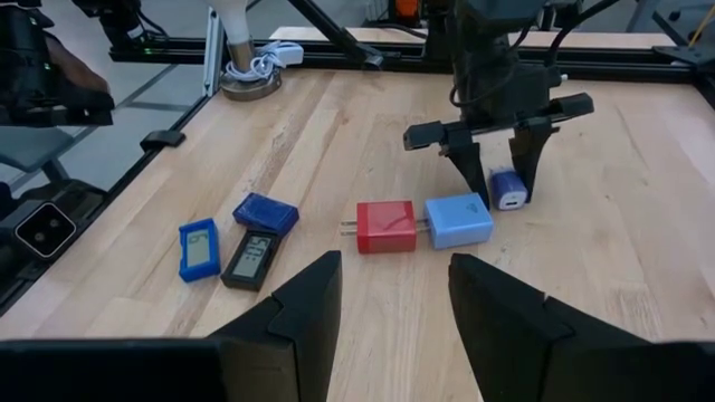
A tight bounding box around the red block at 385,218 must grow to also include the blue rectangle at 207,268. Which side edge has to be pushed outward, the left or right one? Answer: left
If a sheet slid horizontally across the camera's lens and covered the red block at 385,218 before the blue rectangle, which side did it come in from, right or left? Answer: right
